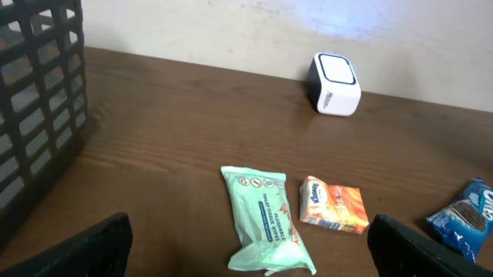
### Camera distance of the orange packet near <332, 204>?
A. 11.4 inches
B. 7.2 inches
A

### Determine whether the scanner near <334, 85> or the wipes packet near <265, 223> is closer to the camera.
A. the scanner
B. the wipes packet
B

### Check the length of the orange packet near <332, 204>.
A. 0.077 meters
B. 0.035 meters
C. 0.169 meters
A

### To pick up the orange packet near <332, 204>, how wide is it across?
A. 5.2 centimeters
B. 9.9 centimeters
A

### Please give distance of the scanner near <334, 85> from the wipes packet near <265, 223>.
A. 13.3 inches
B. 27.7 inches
A

